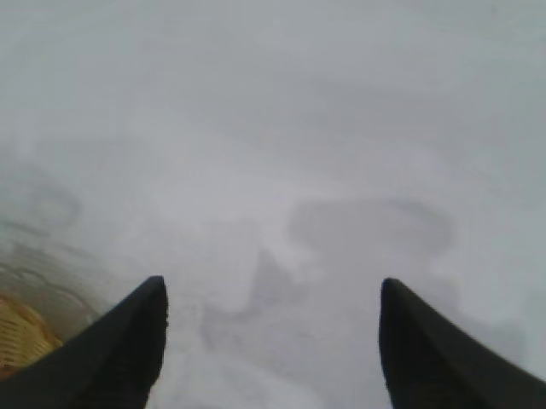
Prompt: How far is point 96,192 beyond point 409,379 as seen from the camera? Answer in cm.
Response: 17.9 centimeters

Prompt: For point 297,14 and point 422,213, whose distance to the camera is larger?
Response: Point 297,14

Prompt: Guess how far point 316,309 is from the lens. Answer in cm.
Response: 23.5 centimeters

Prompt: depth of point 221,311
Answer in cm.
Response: 24.6 centimeters

